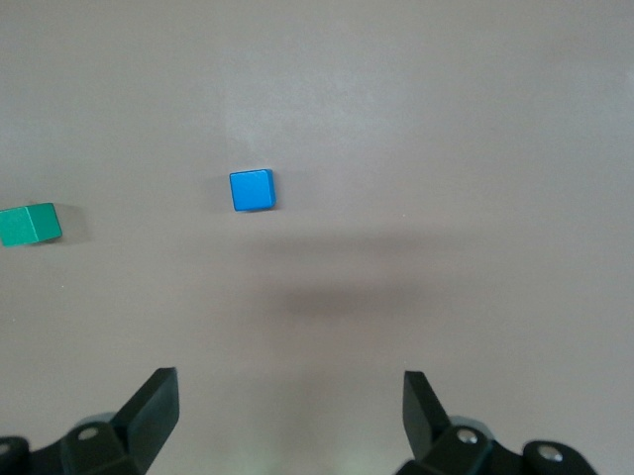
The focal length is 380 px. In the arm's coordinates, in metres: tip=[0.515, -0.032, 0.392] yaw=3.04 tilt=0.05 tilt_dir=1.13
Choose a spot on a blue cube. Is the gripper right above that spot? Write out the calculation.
Blue cube: pixel (252, 190)
Where the gripper would land: (314, 235)
Offset right in the picture: about -0.079 m
Offset up in the picture: about 0.066 m
Picture right, in the arm's axes = (cos(yaw), sin(yaw)) = (cos(3.04), sin(3.04)) = (-0.995, 0.101)
Picture up, in the arm's axes = (-sin(yaw), cos(yaw)) = (-0.101, -0.995)
Move = offset right * picture right + offset up * picture up = -0.079 * (-0.995, 0.101) + 0.066 * (-0.101, -0.995) = (0.072, -0.074) m
Goal = tip + move = (0.515, -0.032) + (0.072, -0.074) = (0.587, -0.106) m
Length of the move = sqrt(0.072^2 + (-0.074)^2) = 0.103 m
Lined up (within 0.02 m)? 0.103 >= 0.02, so no
